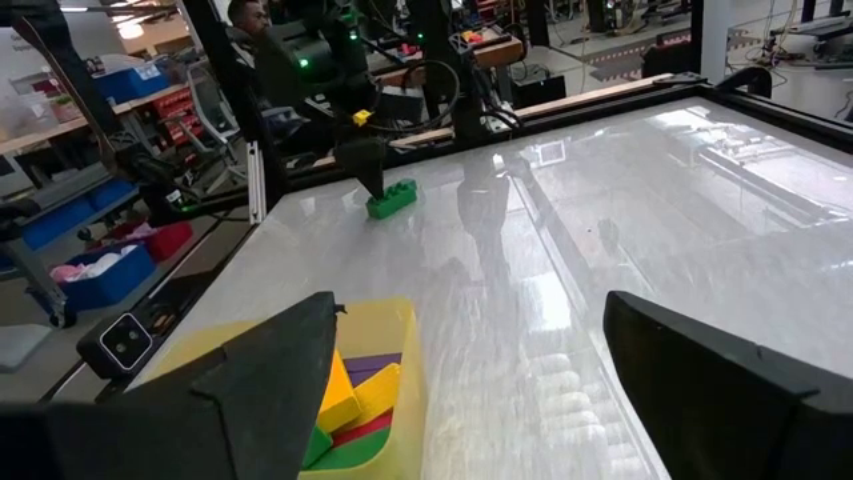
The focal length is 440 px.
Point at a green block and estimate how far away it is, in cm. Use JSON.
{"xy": [401, 194], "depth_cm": 61.1}
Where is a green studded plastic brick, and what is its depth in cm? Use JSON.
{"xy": [321, 444], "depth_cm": 23.7}
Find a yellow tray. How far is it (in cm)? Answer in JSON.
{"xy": [377, 326], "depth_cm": 30.5}
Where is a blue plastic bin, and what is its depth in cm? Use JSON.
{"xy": [128, 84], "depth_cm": 307.5}
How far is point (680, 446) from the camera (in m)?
0.080
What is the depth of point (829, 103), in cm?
238.7
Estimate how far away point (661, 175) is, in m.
0.503
